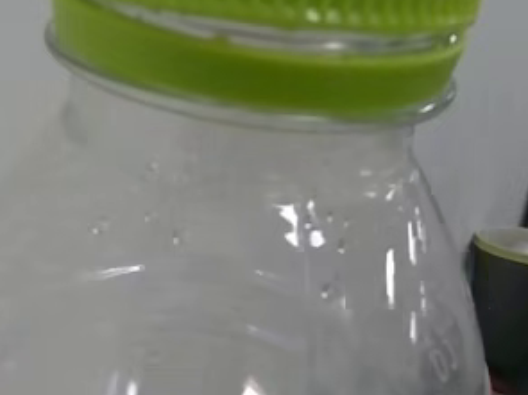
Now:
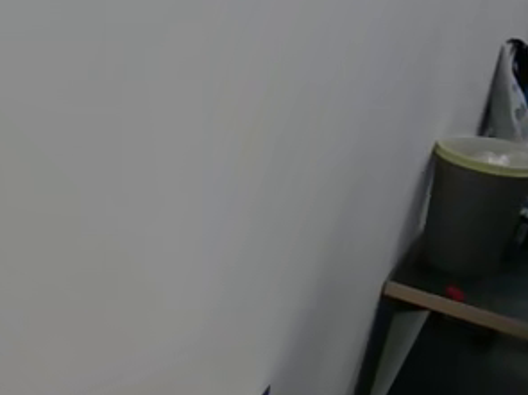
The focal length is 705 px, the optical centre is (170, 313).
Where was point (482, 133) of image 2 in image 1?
[525, 224]
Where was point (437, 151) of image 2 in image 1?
[475, 242]
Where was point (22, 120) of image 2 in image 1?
[27, 216]
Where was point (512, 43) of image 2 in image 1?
out of view
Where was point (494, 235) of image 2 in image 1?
out of view
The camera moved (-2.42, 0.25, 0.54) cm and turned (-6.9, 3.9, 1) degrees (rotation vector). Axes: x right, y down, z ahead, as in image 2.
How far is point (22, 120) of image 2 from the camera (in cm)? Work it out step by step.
Same point in image 1: (27, 216)
Lens distortion: small
Corrected for the turn = (27, 216) rotated by (6.9, -3.9, -1) degrees = (-30, 128)
Parallax in x = -30 - 22 = -52 px
Pixels from centre = -30 - 170 = -200 px
Depth = (focal length × move right - pixels from centre × move ahead) / parallax = (705 × (-2.42) - (-200) × 0.54) / (-52) = (-1706.1 - (-108)) / (-52) = -1598.1 / (-52) = 30.7 cm
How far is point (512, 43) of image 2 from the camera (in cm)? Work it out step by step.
Same point in image 1: out of view, so can't triangulate
Depth ≈ 187.8 cm
